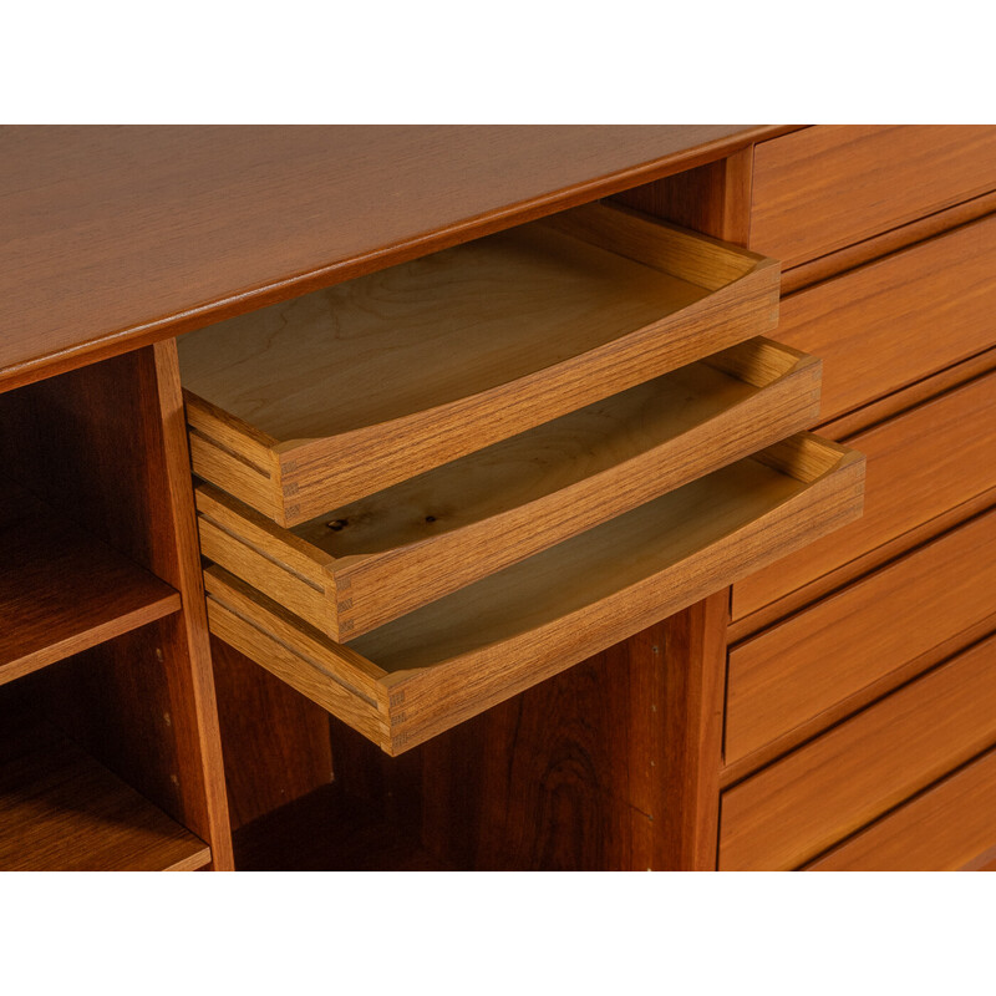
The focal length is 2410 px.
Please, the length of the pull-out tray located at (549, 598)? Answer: 0.49 m
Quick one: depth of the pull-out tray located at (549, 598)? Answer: 1.99 m
